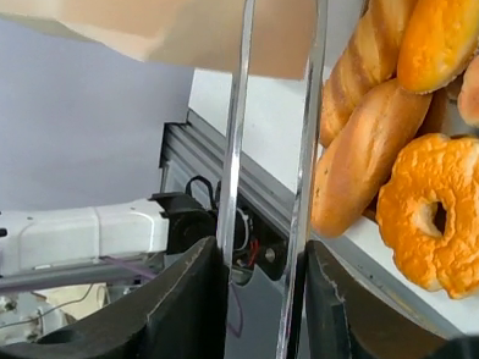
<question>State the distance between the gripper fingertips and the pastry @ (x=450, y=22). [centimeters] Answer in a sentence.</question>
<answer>From the fingertips, the distance to the pastry @ (x=450, y=22) comes to 31.6 centimeters.</answer>
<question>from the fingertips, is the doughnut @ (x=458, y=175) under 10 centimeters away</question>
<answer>no</answer>
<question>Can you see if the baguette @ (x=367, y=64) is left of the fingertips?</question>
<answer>no</answer>
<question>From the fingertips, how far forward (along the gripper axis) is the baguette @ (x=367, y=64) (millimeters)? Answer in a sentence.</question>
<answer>Measured along the approach axis, the fingertips are short of the baguette @ (x=367, y=64) by 314 millimeters.</answer>
